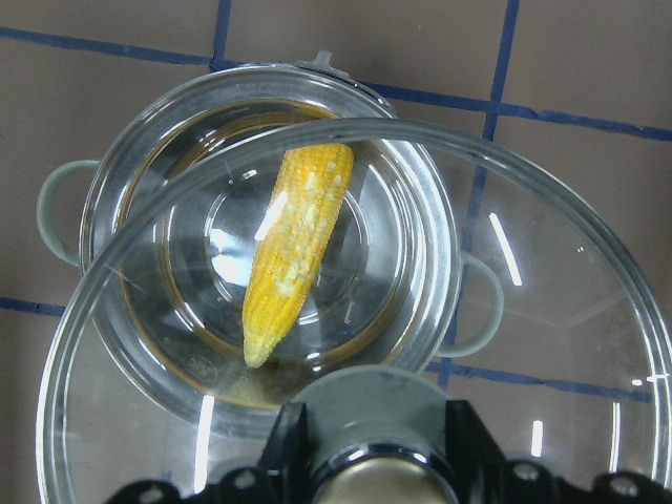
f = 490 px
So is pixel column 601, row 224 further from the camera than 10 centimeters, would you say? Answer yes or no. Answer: Yes.
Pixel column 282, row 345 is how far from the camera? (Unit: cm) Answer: About 39.5 centimeters.
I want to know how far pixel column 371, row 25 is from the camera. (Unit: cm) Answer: About 41.3 centimeters.
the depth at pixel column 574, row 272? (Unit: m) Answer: 0.426 meters from the camera.
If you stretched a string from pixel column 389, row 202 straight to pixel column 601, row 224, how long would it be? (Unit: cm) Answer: They're about 19.0 centimeters apart.
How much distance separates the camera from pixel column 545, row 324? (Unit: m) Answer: About 0.446 meters from the camera.
